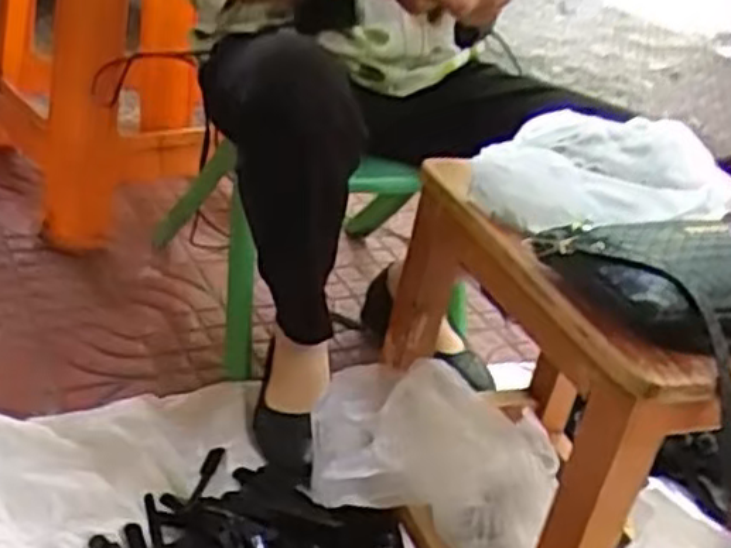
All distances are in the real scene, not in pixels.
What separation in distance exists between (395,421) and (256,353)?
500mm

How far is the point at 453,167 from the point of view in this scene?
0.80m

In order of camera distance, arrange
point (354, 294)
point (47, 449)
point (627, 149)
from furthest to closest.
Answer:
1. point (354, 294)
2. point (47, 449)
3. point (627, 149)

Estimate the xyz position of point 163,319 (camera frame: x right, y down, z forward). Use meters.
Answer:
(-0.265, 0.060, 1.216)

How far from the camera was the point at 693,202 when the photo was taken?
2.245 feet

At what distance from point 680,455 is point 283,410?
0.43 metres

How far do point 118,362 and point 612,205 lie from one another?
64.5cm

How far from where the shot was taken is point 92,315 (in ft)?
3.88

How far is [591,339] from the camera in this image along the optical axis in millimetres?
602

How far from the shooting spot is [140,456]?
934 millimetres

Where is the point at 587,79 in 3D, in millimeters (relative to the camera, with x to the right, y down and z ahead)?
(534, -468, 2276)

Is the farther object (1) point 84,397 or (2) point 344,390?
(1) point 84,397

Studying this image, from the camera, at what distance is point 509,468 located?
0.77 metres

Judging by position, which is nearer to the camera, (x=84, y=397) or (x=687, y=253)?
(x=687, y=253)

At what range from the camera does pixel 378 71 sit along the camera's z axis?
1007 mm

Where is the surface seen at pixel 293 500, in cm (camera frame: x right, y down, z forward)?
(-6.9, 21.7, 89.4)

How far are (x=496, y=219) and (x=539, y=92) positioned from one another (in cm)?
42.7

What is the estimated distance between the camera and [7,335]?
1121 millimetres

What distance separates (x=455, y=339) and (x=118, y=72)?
0.52m

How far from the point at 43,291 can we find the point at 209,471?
0.38 m

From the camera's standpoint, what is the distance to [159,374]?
109.4 cm

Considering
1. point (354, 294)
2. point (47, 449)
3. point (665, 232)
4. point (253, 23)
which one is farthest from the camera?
point (354, 294)

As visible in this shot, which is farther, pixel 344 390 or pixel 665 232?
pixel 344 390
